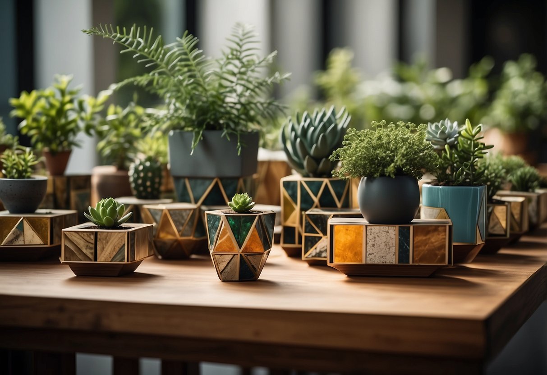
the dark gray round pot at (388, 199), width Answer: 0.09 m.
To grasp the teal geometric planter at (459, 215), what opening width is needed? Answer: 0.11 m.
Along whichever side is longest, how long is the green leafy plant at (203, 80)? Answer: 0.38 m.
